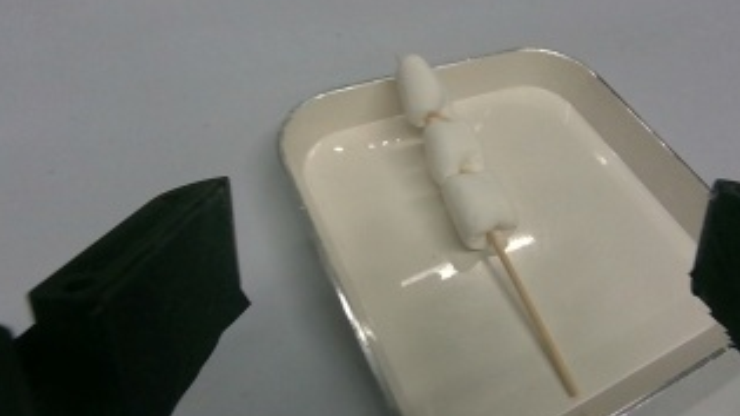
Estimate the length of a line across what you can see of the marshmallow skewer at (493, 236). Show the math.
Physical size ≈ 14.2 cm
Opposite edges: (402, 59), (575, 395)
Size in the image = √((575 − 402)² + (395 − 59)²) = 378 px
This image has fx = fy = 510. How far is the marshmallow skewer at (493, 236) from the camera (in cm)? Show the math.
Distance from the camera = focal length × physical size / size in the image = 510 × 14.2 / 378 = 19.2 cm
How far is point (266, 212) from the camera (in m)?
0.190
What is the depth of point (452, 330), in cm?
17.0
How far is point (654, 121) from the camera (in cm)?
25.4
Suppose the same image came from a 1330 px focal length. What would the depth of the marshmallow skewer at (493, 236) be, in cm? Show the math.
Distance from the camera = focal length × physical size / size in the image = 1330 × 14.2 / 378 = 50.0 cm
